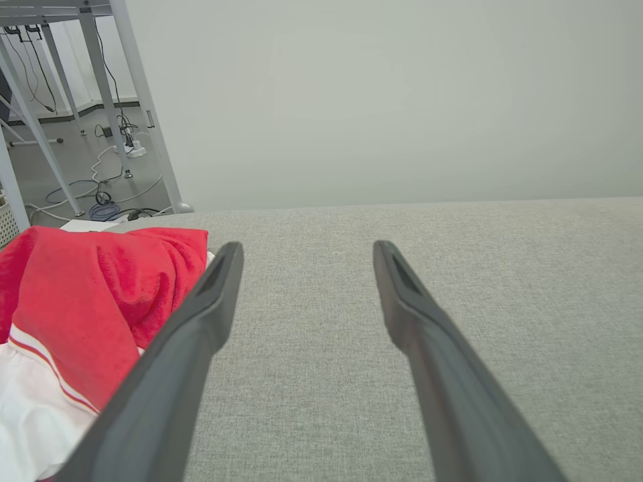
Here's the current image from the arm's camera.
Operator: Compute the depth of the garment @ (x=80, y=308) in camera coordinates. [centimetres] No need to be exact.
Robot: 21
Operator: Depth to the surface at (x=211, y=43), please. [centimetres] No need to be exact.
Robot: 54
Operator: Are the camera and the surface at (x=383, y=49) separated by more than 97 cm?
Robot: no
